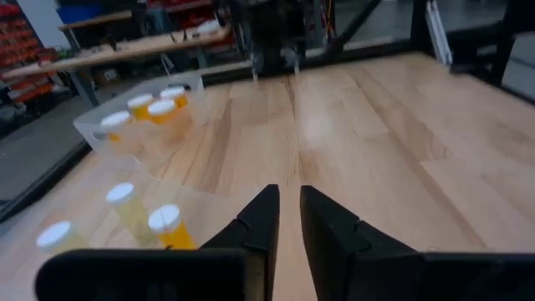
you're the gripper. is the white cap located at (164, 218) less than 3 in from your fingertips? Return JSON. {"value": false}
